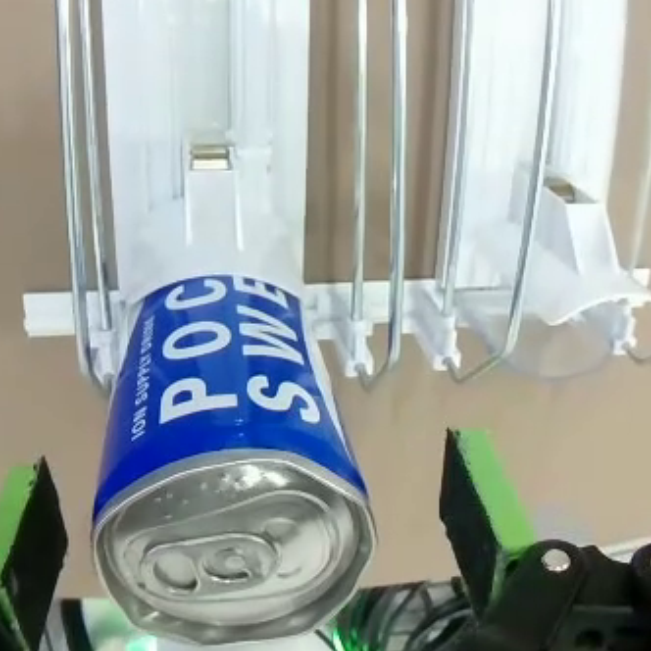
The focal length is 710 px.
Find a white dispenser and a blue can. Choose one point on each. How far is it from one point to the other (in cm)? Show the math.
White dispenser: pixel (183, 55), depth: about 21.5 cm
Blue can: pixel (220, 448), depth: about 11.4 cm
Offset in the image plane: about 9.3 cm
Depth offset = 21.5 - 11.4 = 10.1 cm
Total distance = sqrt(offset in the image plane^2 + depth offset^2) = sqrt(9.3^2 + 10.1^2) = 13.7 cm
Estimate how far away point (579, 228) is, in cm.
20.2
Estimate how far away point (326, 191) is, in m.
0.239
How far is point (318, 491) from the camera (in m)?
0.115
